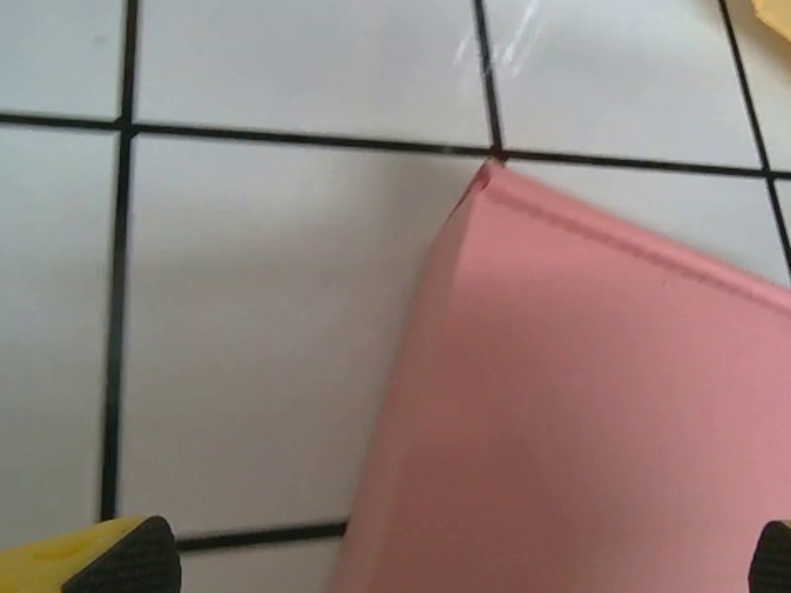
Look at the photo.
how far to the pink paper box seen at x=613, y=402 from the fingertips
5.6 cm
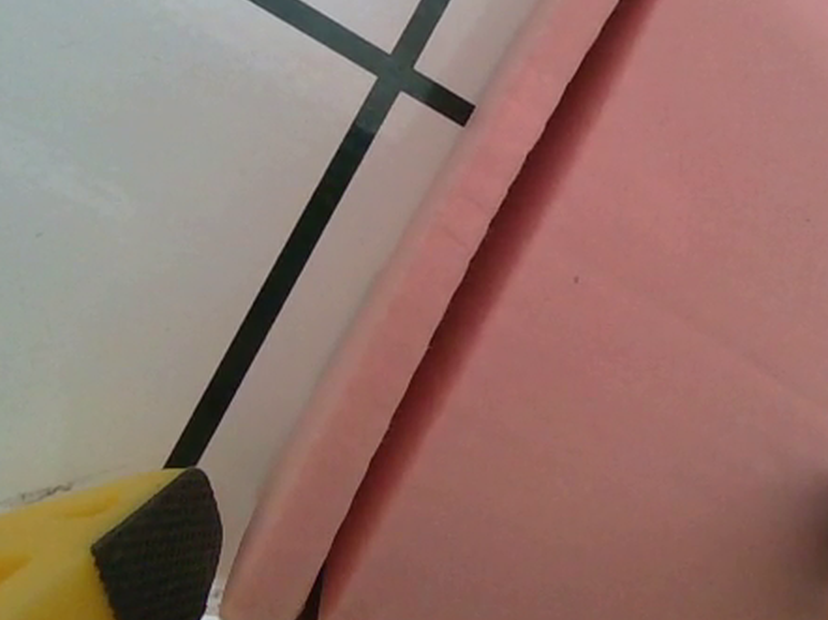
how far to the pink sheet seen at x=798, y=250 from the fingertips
4.6 cm
